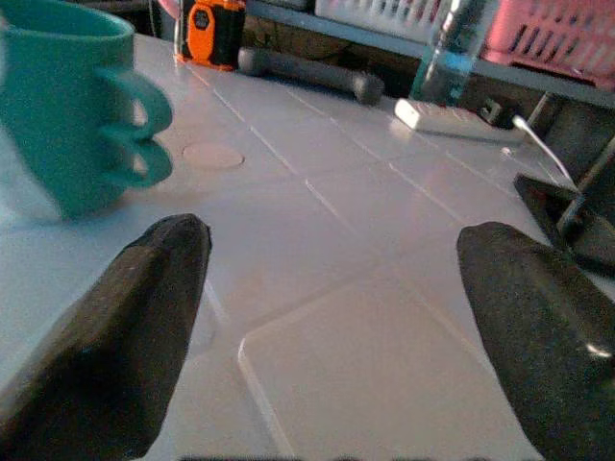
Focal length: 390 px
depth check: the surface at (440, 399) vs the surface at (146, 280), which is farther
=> The surface at (440, 399)
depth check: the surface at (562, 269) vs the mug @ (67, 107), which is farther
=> The mug @ (67, 107)
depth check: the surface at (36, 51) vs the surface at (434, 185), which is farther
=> The surface at (434, 185)
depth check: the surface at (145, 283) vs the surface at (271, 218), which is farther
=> The surface at (271, 218)
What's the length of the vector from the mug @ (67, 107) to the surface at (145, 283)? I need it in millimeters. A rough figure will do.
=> 133 mm
